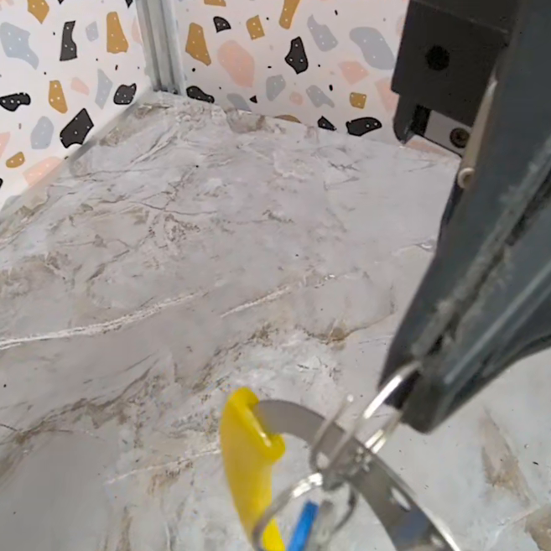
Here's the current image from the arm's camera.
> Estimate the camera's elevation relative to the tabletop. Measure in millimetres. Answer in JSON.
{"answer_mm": 360}
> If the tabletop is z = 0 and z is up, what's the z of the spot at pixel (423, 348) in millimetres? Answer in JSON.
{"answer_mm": 295}
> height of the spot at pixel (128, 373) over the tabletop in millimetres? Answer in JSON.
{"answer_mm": 0}
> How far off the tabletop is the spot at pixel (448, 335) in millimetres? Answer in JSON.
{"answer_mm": 296}
